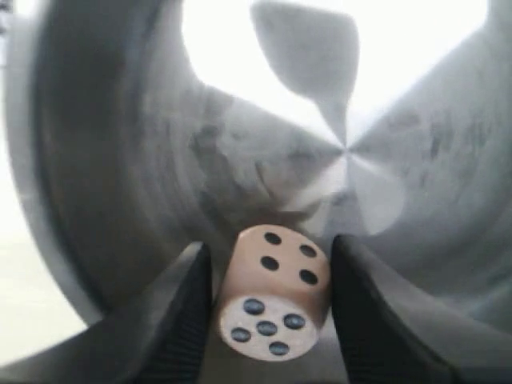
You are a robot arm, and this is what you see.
The estimated depth of the die from the camera is 0.103 m.
The true width of the die is 0.030 m.
